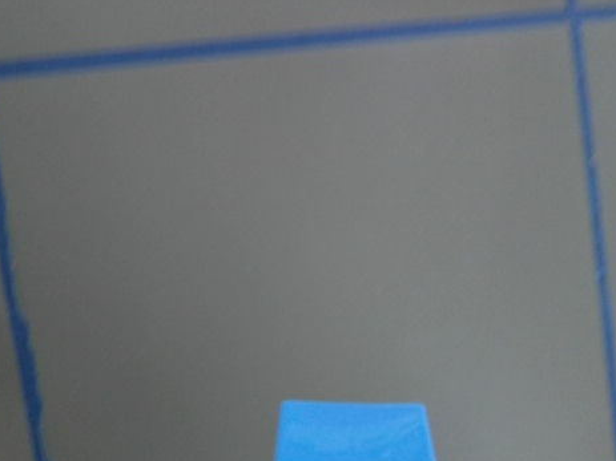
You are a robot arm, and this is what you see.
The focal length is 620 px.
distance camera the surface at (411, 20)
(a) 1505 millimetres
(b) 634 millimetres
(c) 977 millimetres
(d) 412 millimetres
(d)
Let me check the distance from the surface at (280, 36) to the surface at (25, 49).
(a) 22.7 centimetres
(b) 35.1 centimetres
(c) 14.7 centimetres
(c)
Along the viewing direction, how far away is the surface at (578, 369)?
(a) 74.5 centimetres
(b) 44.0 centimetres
(b)
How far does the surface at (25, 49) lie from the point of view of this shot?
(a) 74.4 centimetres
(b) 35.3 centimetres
(b)
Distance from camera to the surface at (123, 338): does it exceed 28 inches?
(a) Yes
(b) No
(b)
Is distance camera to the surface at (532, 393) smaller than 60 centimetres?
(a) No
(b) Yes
(b)
